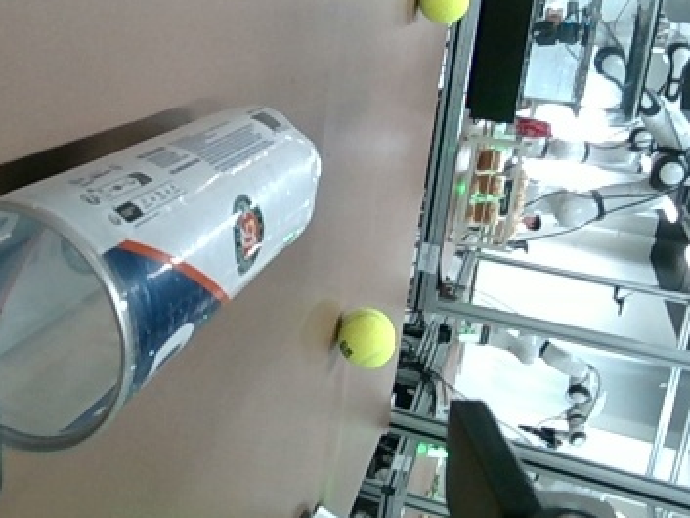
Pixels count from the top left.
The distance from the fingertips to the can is 2.7 inches.
